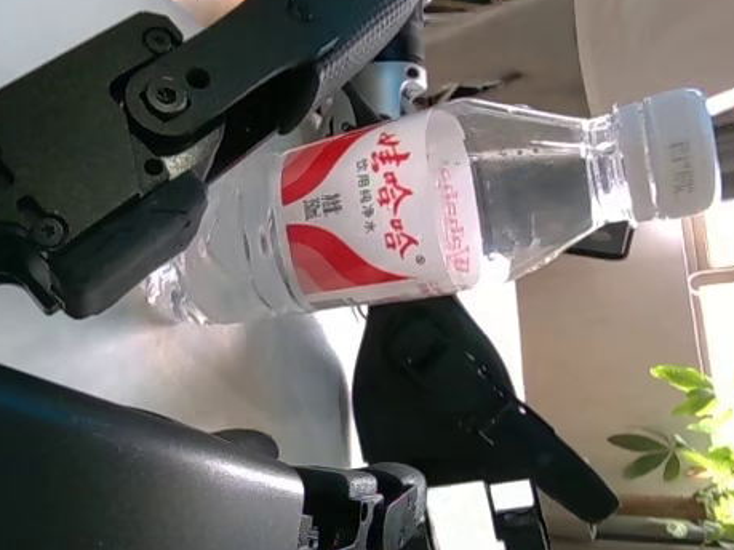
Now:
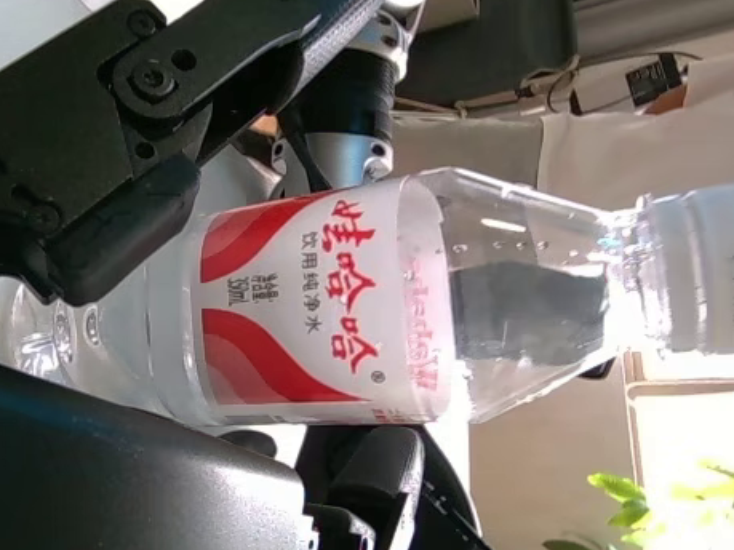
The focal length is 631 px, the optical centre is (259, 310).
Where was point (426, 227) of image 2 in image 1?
[451, 145]
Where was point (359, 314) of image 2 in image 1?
[402, 215]
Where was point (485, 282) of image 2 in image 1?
[501, 183]
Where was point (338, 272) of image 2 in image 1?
[385, 187]
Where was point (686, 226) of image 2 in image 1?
[640, 126]
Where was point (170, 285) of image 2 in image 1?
[259, 209]
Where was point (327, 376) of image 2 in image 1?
[383, 263]
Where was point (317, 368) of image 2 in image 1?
[375, 258]
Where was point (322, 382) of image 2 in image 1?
[379, 269]
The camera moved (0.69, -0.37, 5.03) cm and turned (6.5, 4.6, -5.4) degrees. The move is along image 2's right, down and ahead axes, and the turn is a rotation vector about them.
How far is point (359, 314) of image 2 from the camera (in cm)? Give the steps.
In image 1: (402, 215)
Lens distortion: small
Corrected for the turn = (402, 215) rotated by (-6.5, -4.6, 5.4) degrees = (353, 299)
Disparity in y = 299 - 314 = -15 px
Pixels from centre = 299 - 310 = -11 px
Depth = (focal length * move down - pixels from centre * move ahead) / disparity = (631 * (-0.37) - (-11) * 5.03) / (-15) = (-233.47 - (-55.33)) / (-15) = -178.14 / (-15) = 11.9 cm
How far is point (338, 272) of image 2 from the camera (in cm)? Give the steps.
In image 1: (385, 187)
Lens distortion: small
Corrected for the turn = (385, 187) rotated by (-6.5, -4.6, 5.4) degrees = (339, 271)
Disparity in x = 339 - 338 = 1 px, too small to triangulate
Estimated depth ~ 12.3 cm
